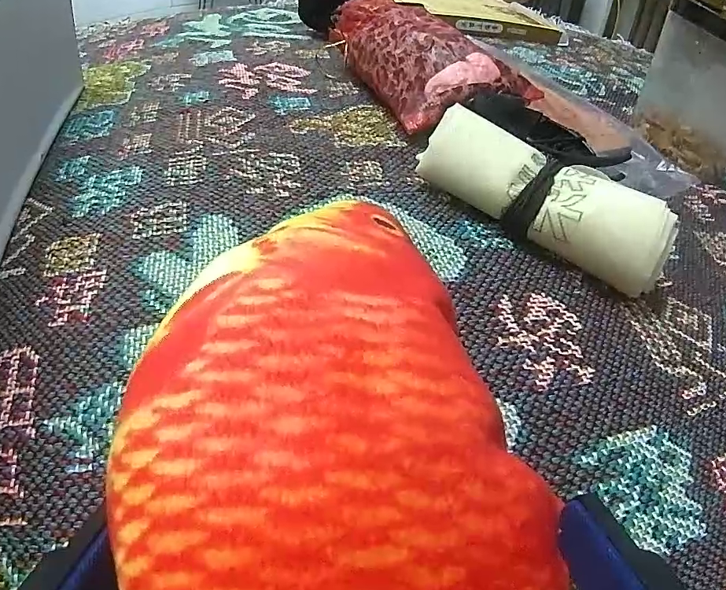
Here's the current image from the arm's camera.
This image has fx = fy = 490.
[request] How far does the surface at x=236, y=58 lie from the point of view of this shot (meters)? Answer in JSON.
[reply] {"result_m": 0.319}
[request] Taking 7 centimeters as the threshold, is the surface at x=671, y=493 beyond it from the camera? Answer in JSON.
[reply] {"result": true}
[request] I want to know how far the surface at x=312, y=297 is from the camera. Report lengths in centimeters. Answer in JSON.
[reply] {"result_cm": 9.0}
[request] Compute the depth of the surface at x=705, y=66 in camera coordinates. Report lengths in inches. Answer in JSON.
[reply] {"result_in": 9.1}
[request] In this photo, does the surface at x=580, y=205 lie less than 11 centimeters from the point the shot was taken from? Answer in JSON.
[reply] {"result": false}
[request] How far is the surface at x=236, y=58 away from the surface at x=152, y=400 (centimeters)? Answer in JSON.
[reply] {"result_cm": 31.4}
